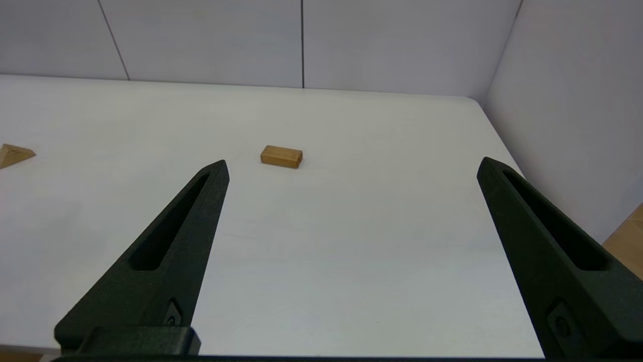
How far are pixel x=617, y=334 and pixel x=573, y=35 from each other (inches)? Leave out the unit.
20.3

What's nearer the camera in this picture, pixel x=181, y=248 or pixel x=438, y=348?
pixel x=181, y=248

please estimate depth for pixel x=494, y=39
Answer in inches. Leave out the unit.
23.4

